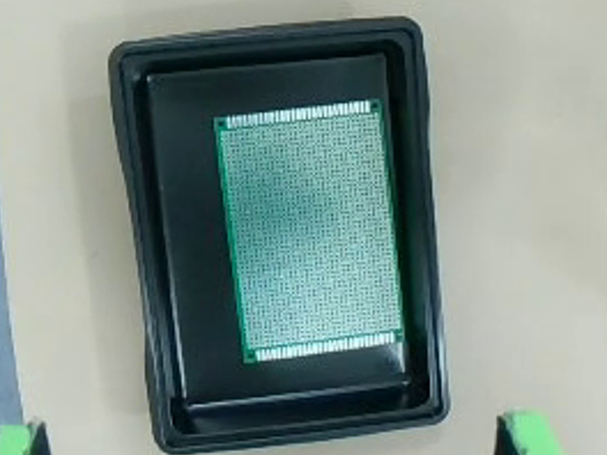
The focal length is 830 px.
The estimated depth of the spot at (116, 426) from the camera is 0.40 m.
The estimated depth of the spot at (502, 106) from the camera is 0.40 m.
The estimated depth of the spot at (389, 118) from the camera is 0.39 m.
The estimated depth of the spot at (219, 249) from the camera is 0.39 m.
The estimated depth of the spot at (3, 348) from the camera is 1.28 m.
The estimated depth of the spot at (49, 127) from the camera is 0.38 m.
